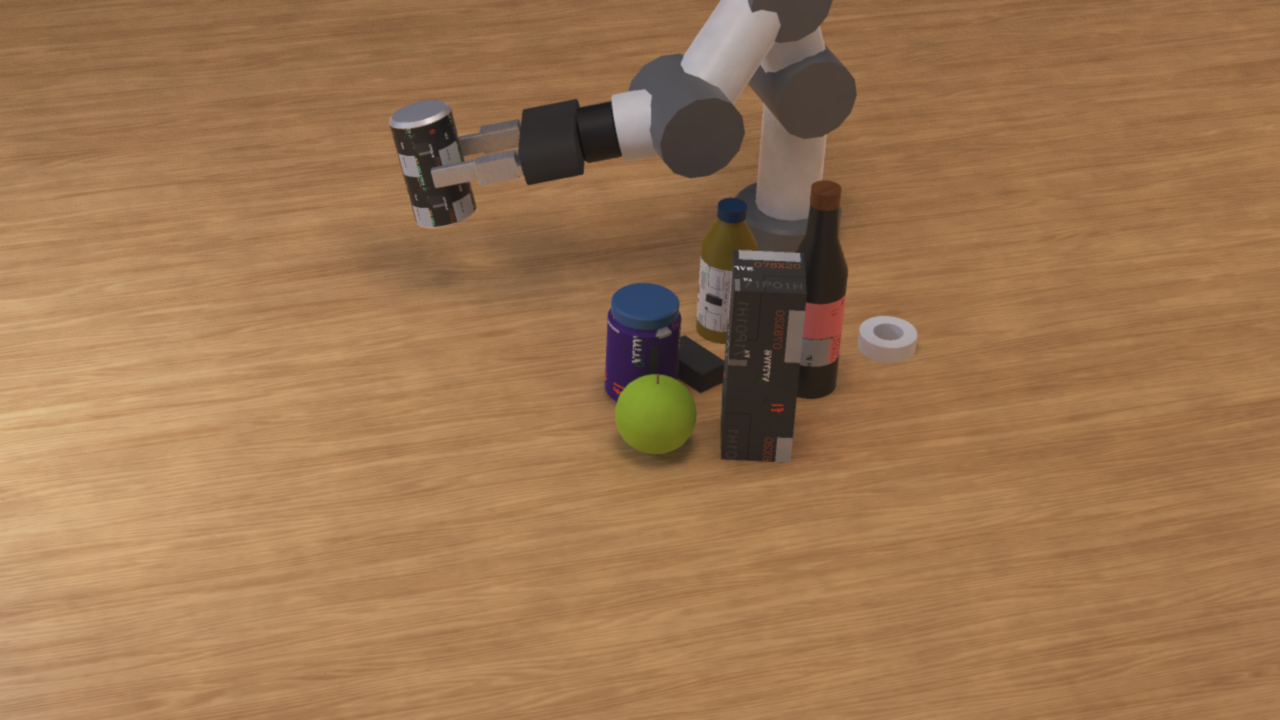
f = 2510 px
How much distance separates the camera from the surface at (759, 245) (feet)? 9.1 ft.
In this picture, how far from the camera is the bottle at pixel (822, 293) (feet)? 8.2 ft.
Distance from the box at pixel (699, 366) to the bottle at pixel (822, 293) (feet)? 0.5 ft.
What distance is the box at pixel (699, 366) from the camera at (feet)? 8.4 ft.
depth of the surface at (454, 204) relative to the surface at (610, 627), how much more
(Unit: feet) 1.2 ft.
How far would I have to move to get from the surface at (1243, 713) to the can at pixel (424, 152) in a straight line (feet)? 3.3 ft.
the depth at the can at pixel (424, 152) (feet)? 8.5 ft.
